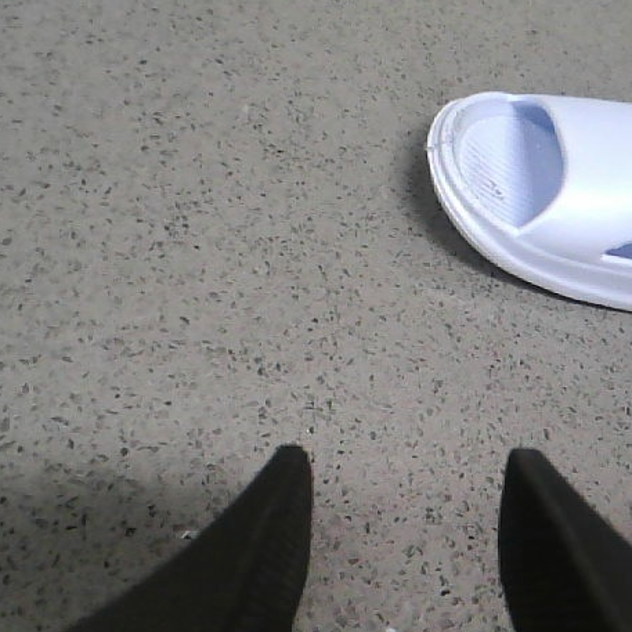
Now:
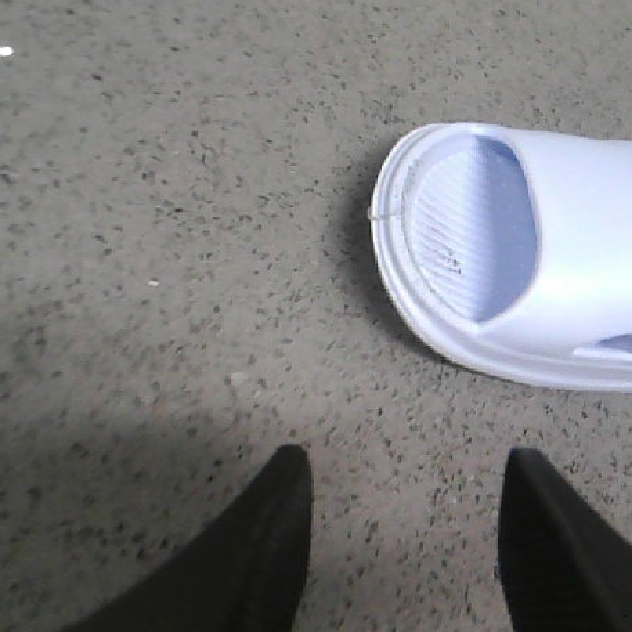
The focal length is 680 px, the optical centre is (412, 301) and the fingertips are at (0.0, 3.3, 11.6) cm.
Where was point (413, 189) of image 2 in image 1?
[461, 131]
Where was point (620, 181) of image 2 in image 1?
out of view
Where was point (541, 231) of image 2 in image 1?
[567, 158]
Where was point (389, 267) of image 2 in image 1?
[442, 181]
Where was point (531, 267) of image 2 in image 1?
[560, 183]
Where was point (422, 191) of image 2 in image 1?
[468, 137]
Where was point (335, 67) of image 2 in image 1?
[396, 63]
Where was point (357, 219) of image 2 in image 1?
[417, 168]
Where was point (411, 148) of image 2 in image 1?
[458, 103]
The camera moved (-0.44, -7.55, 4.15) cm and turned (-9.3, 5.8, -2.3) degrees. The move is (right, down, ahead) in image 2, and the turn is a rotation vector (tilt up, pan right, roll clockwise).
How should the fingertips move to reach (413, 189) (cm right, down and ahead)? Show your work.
In image 1: (461, 131)
Lens distortion: small
Corrected for the turn = (461, 131) rotated by (9.3, -5.8, 2.3) degrees = (402, 9)
Shift in y = 9 − 189 = -180 px
Pixels from centre = 9 − 301 = -292 px
Depth = (focal length × move down − pixels from centre × move ahead) ÷ shift = (680 × (-7.55) − (-292) × 4.15) ÷ (-180) = (-5134 − (-1211.8)) ÷ (-180) = -3922.2 ÷ (-180) = 21.8 cm
Right of the camera = (x − centre x) × depth ÷ focal length = (413 − 412) × 21.8 ÷ 680 = 0.0 cm
Down from the camera = (y − centre y) × depth ÷ focal length = (189 − 301) × 21.8 ÷ 680 = -3.6 cm
Offset = (right, down, depth) − fingertips = (0.0, -3.6, 21.8) − (0.0, 3.3, 11.6) = (0.0, -6.9, 10.2) cm
Would closing now pinch that exact spot? no
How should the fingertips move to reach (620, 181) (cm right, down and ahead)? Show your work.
In image 1: out of view, so can't triangulate
Depth ≈ 23.9 cm
Right of the camera = (x − centre x) × depth ÷ focal length = (620 − 412) × 23.9 ÷ 680 = 7.3 cm
Down from the camera = (y − centre y) × depth ÷ focal length = (181 − 301) × 23.9 ÷ 680 = -4.2 cm
Offset = (right, down, depth) − fingertips = (7.3, -4.2, 23.9) − (0.0, 3.3, 11.6) = (7.3, -7.5, 12.3) cm
Would closing now pinch that exact spot? no
